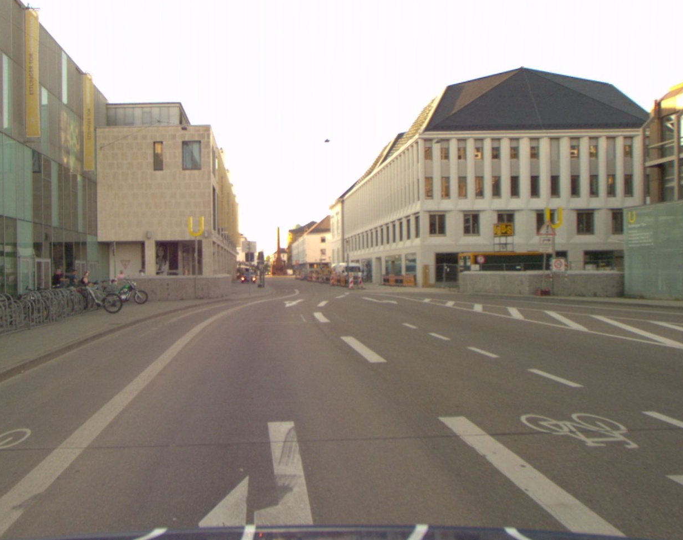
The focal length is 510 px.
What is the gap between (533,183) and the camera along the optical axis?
50869 mm

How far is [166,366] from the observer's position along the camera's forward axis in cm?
837

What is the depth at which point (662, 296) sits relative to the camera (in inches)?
967

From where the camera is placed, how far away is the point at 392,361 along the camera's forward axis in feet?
28.9

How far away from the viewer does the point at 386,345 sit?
10.4m

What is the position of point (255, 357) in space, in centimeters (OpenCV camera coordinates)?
(-163, 158, 902)

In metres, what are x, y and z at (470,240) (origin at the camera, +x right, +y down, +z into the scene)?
(10.34, -2.48, 46.19)

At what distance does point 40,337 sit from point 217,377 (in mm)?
6926

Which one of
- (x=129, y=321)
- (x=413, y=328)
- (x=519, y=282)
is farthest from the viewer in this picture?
(x=519, y=282)

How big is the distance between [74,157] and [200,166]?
34.4 feet

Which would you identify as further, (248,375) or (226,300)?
(226,300)

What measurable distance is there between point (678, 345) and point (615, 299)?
15.9 meters

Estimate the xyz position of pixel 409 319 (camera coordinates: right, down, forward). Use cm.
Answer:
(174, 142, 1510)

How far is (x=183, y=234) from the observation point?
137 feet

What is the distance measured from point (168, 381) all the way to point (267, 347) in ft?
10.6

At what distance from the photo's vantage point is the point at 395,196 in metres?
54.2

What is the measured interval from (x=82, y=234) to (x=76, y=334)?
92.9 ft

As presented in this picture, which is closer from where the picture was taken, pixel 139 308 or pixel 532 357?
pixel 532 357

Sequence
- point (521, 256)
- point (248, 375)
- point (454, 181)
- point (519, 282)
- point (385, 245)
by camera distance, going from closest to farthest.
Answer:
point (248, 375) → point (519, 282) → point (521, 256) → point (454, 181) → point (385, 245)

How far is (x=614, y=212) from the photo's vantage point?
159ft

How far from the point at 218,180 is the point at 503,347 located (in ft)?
137

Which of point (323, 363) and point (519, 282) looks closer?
point (323, 363)

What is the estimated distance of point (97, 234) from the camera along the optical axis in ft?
133
